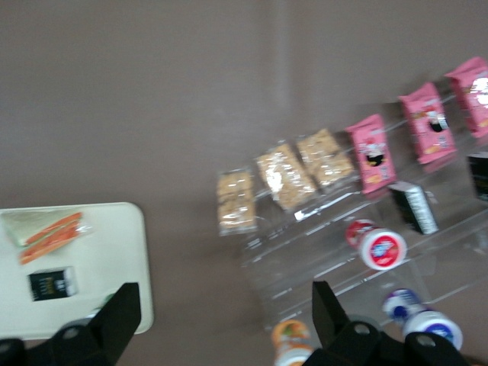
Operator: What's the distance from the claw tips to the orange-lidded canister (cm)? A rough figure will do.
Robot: 29 cm
